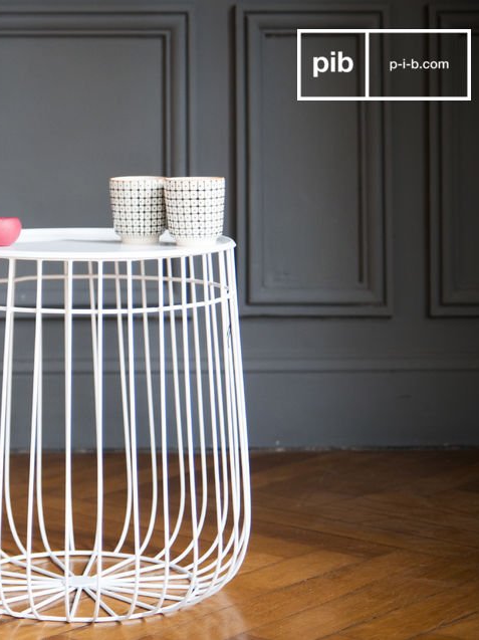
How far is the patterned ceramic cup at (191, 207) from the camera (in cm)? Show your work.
Edge pixels: (194, 176), (194, 246)
Real span ≈ 9.0 cm
Span in the image = 246 - 176 = 70 px
Focal length ≈ 2260 px
Distance from the camera = focal length * real span / span in the image = 2260 * 9.0 / 70 = 290.6 cm
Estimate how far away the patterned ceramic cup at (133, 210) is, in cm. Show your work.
Edge pixels: (137, 175), (137, 244)
Real span ≈ 9.1 cm
Span in the image = 244 - 175 = 69 px
Distance from the camera = focal length * real span / span in the image = 2260 * 9.1 / 69 = 298.1 cm
